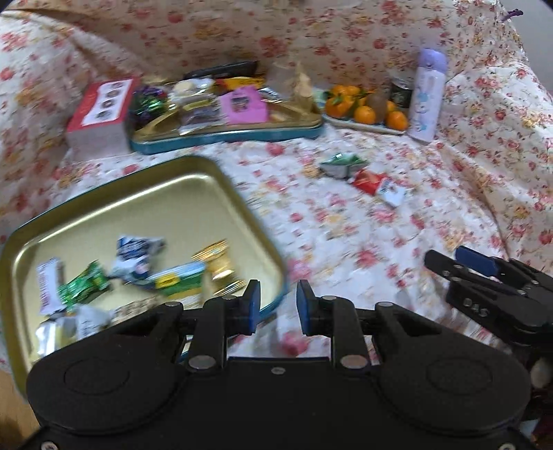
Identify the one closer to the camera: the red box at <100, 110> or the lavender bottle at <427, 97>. the red box
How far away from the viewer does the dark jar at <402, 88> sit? roughly 0.437m
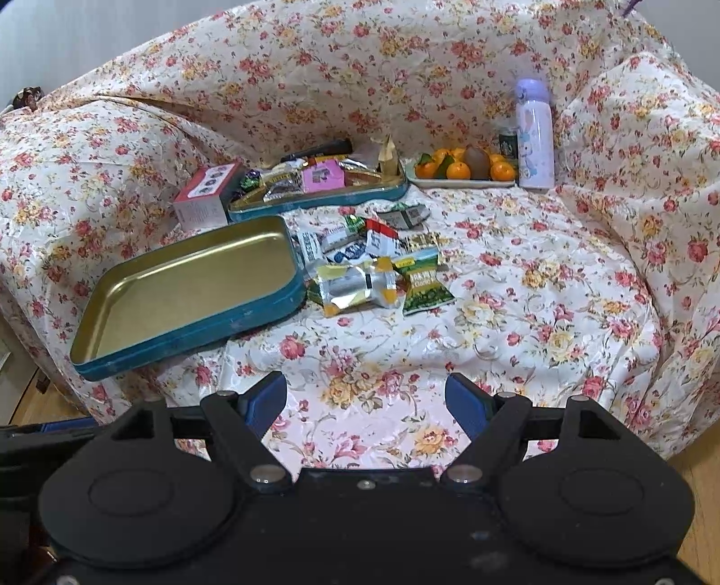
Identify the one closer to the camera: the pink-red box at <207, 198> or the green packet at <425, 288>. the green packet
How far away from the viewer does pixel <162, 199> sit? roughly 0.518m
